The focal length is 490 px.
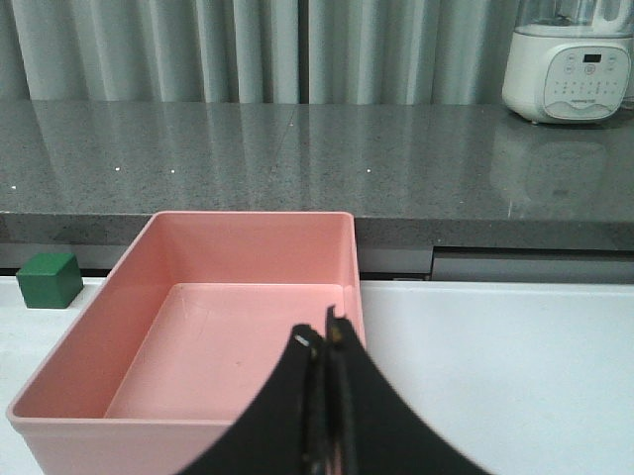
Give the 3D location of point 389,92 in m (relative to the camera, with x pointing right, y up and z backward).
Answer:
(0.182, 0.321, -1.174)

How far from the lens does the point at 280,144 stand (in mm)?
861

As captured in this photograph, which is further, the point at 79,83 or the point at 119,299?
the point at 79,83

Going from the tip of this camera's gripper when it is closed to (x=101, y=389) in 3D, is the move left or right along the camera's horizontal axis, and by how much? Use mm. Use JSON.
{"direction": "left", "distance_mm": 191}

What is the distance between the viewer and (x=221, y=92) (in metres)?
1.187

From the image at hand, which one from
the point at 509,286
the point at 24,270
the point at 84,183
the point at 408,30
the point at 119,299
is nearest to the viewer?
the point at 119,299

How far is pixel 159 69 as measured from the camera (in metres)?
1.145

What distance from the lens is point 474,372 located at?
0.494 metres

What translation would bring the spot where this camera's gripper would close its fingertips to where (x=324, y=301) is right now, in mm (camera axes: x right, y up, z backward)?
(10, -60, -479)

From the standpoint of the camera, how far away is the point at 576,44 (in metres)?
0.868

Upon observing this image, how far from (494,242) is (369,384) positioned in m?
0.569

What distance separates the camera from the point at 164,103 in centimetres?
111.3

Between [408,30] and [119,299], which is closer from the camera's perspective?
[119,299]

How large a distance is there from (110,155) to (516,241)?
62.1 centimetres

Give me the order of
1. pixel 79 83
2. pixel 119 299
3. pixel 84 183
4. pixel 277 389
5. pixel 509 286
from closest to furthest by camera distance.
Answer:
pixel 277 389
pixel 119 299
pixel 509 286
pixel 84 183
pixel 79 83

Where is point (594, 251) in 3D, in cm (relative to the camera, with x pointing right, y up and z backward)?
(35.8, -3.3, -62.7)

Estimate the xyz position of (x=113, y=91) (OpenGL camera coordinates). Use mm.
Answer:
(-479, 322, -1176)

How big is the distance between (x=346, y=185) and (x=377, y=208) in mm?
85

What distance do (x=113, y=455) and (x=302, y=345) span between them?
297 mm

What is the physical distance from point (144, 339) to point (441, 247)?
1.233ft

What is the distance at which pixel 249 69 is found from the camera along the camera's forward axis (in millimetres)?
1149

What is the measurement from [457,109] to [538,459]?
0.832 metres

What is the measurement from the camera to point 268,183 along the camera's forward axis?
0.702 m

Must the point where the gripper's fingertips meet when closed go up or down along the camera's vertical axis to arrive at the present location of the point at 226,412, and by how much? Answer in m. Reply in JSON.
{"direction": "down", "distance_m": 0.137}

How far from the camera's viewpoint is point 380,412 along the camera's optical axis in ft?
0.248

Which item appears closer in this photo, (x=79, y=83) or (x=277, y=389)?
(x=277, y=389)

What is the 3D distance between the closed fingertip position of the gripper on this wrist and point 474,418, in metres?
0.384
